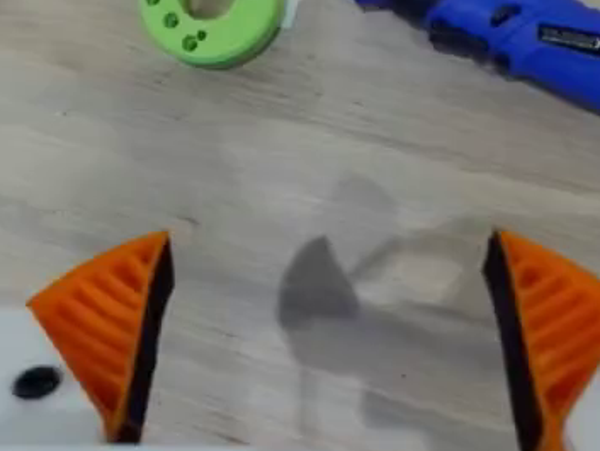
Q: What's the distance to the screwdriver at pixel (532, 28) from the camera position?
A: That's 318 mm.
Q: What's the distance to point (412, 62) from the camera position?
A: That's 377 mm.
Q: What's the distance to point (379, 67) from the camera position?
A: That's 380 mm.
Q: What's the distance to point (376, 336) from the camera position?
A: That's 379 mm.
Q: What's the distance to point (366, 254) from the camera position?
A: That's 380 mm.
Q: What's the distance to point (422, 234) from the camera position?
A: That's 375 mm.
